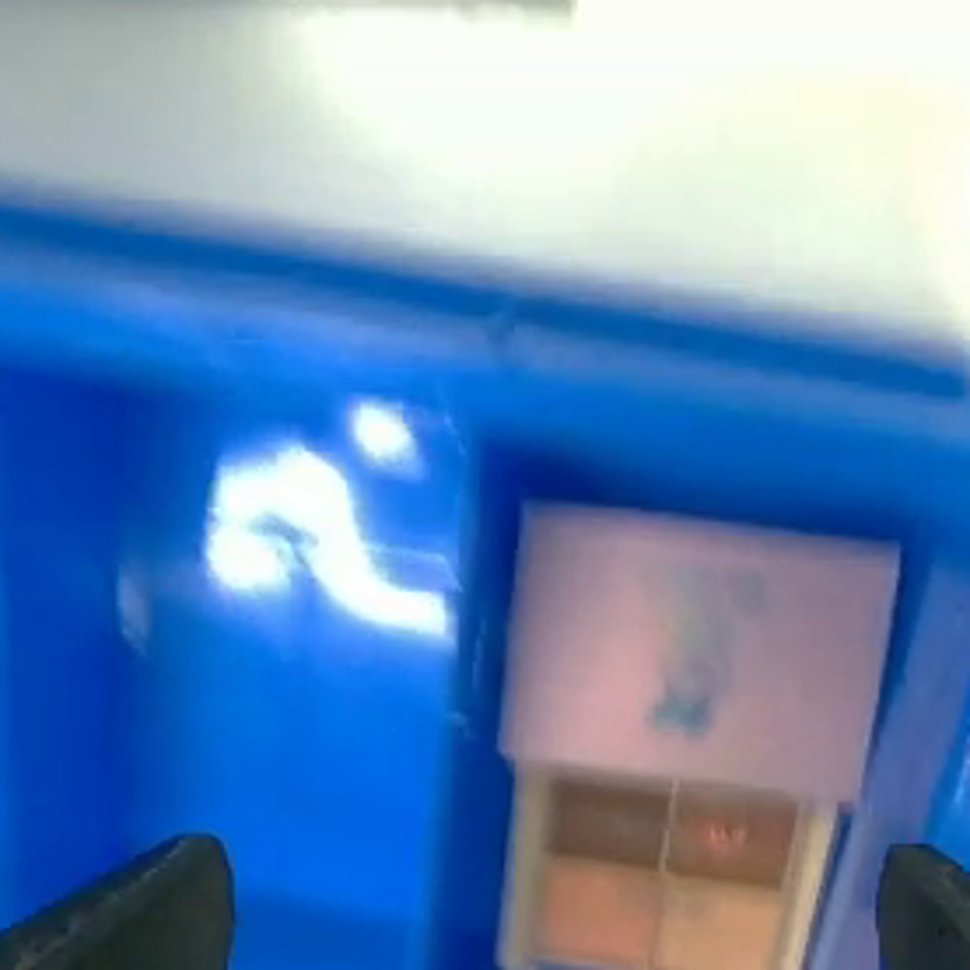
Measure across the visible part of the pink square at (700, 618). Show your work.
Real span ≈ 5.2 cm
Opposite edges: (680, 780), (712, 523)
Span in pixels = √((712 - 680)² + (780 - 523)²) = 259 px
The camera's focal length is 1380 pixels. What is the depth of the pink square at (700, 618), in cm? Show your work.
Depth = focal length × real span / span in pixels = 1380 × 5.2 / 259 = 27.7 cm
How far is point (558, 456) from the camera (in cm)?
26.8
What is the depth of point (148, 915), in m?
0.124
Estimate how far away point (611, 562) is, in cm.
26.4
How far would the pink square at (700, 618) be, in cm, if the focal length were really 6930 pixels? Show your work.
Depth = focal length × real span / span in pixels = 6930 × 5.2 / 259 = 139.1 cm
